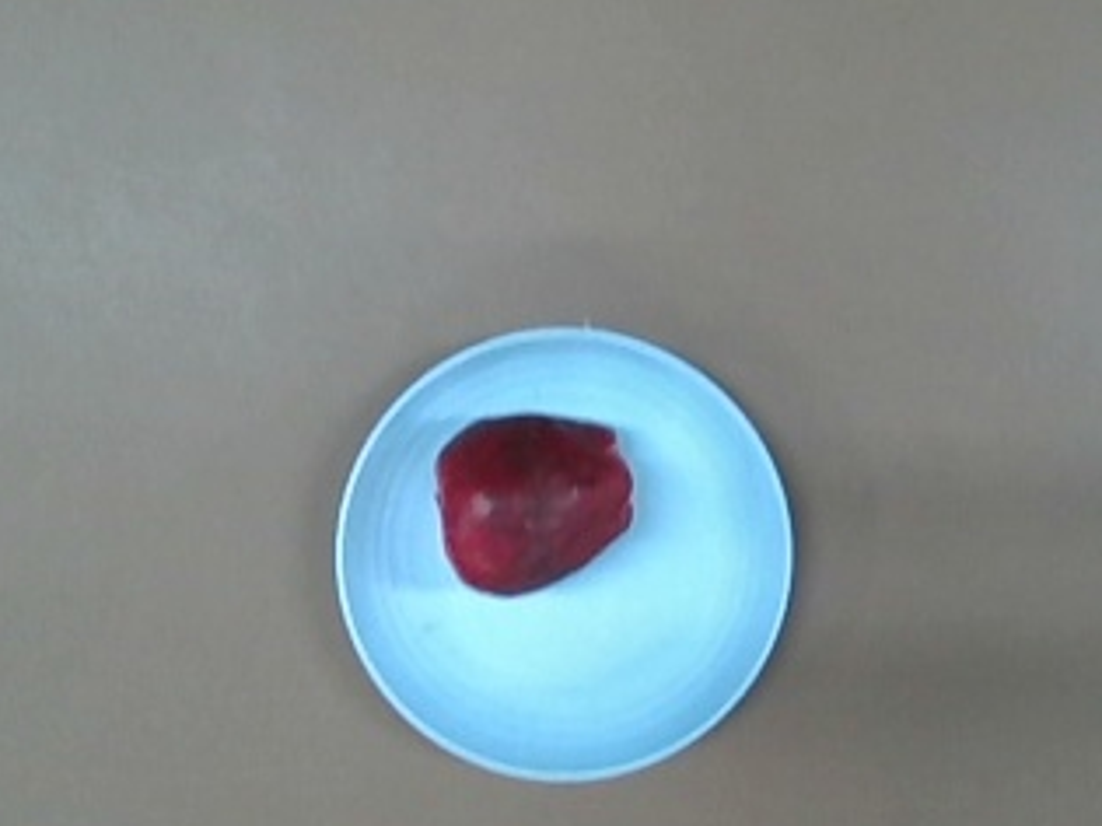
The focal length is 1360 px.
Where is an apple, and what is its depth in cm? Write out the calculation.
Pixel: (533, 502)
Edge pixels: (442, 507), (631, 507)
Span in the image = 631 - 442 = 189 px
True span ≈ 7.7 cm
Depth = focal length × true span / span in the image = 1360 × 7.7 / 189 = 55.4 cm
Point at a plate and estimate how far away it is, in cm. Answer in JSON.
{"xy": [666, 649], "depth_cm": 61.8}
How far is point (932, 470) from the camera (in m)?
0.623
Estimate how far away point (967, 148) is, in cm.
60.9
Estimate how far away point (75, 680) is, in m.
0.616
